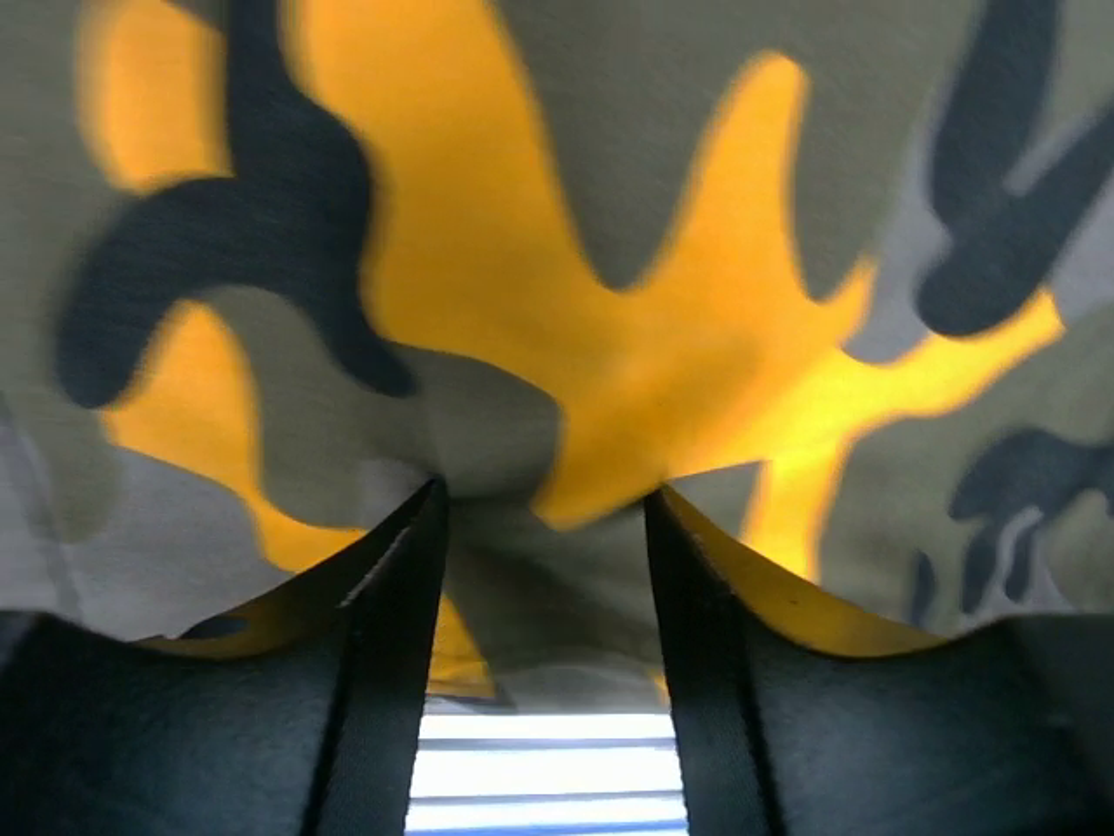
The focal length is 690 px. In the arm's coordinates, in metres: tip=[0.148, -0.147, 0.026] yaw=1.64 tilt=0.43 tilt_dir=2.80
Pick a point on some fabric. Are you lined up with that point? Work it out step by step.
Fabric: at (570, 256)
Spot straight below the gripper: (543, 505)
Error right in the image ≈ 0.002 m
Error up in the image ≈ 0.059 m
Image right, in the arm's axes = (cos(yaw), sin(yaw)) = (cos(1.64), sin(1.64)) = (-0.069, 0.998)
Image up, in the arm's axes = (-sin(yaw), cos(yaw)) = (-0.998, -0.069)
Move = error right · image right + error up · image up = 0.002 · (-0.069, 0.998) + 0.059 · (-0.998, -0.069) = (-0.059, -0.002) m
Target = tip + move = (0.148, -0.147) + (-0.059, -0.002) = (0.089, -0.149) m
Distance to move = √((-0.059)² + (-0.002)²) = 0.059 m
Lined up (within 0.02 m)? 0.059 ≥ 0.02, so no
